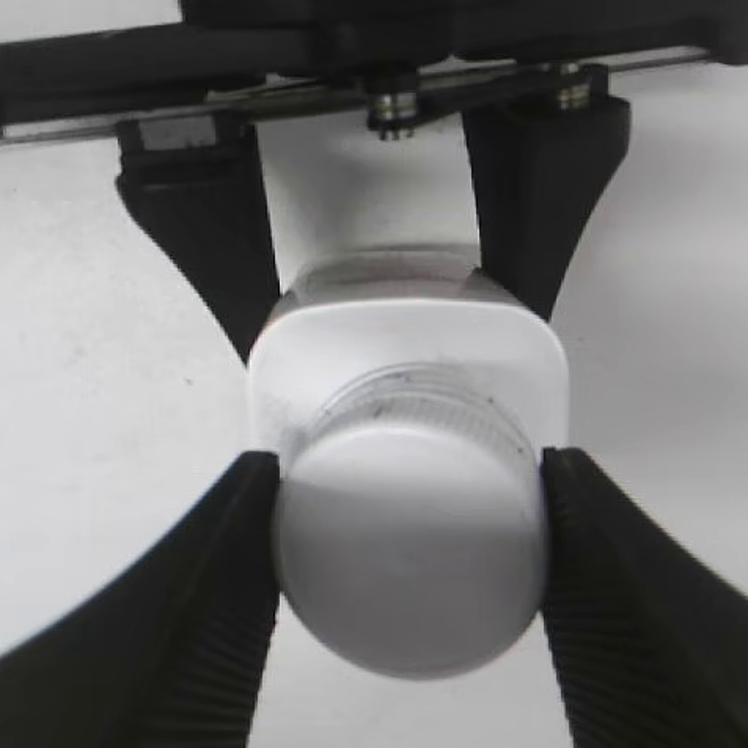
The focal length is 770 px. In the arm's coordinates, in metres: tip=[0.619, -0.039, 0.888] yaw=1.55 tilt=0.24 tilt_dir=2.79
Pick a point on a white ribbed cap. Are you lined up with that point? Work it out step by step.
White ribbed cap: pixel (409, 542)
Going straight down, the gripper lands at: (412, 510)
Gap right in the picture: about -0.002 m
Gap up in the picture: about 0.006 m (as if seen from straight overhead; perspective puts the point's pixel below the landing spot)
Picture right, in the arm's axes = (cos(yaw), sin(yaw)) = (cos(1.55), sin(1.55)) = (0.021, 1.000)
Picture up, in the arm's axes = (-sin(yaw), cos(yaw)) = (-1.000, 0.021)
Move = gap right * picture right + gap up * picture up = -0.002 * (0.021, 1.000) + 0.006 * (-1.000, 0.021) = (-0.006, -0.002) m
New position = tip + move = (0.619, -0.039) + (-0.006, -0.002) = (0.613, -0.041) m
Length of the move = sqrt((-0.006)^2 + (-0.002)^2) = 0.006 m
Lined up (within 0.02 m)? 0.006 < 0.02, so yes
